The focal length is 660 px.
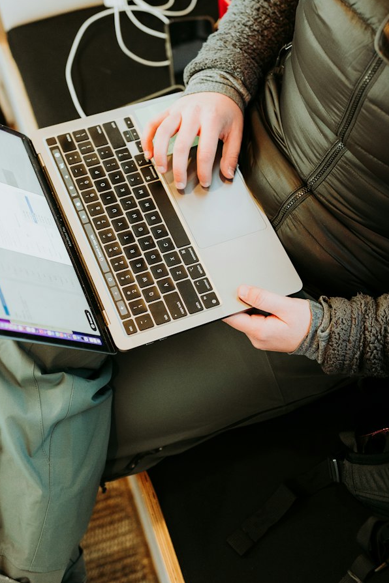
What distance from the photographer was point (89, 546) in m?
1.21

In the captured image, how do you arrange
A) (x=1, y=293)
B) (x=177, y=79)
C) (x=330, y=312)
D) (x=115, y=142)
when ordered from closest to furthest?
(x=1, y=293), (x=330, y=312), (x=115, y=142), (x=177, y=79)

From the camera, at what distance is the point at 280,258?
2.83ft

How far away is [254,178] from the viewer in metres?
0.91

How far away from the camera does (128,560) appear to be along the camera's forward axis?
1200 millimetres

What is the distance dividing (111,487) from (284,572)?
0.49 meters

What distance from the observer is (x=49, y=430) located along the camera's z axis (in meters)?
0.77

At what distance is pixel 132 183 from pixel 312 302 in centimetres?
30

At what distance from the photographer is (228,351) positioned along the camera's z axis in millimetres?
876

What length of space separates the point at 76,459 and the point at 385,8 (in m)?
0.62

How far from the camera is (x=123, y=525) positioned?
1227 millimetres

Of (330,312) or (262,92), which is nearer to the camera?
(330,312)

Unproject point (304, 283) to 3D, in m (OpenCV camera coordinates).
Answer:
(0.15, -0.01, 0.89)

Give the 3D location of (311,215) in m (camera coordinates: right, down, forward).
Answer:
(0.15, -0.10, 0.85)

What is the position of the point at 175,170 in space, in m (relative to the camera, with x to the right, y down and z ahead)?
(-0.03, -0.16, 0.86)

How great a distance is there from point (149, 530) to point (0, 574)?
13.1 inches

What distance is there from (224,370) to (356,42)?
17.1 inches

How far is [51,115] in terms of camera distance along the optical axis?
113 cm

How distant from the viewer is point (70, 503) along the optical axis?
2.60 feet

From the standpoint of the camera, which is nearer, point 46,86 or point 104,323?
point 104,323

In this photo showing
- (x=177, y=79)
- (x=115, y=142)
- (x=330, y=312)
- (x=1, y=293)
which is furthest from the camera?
(x=177, y=79)

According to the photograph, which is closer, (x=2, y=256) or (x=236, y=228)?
(x=2, y=256)

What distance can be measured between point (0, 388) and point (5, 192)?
229 mm
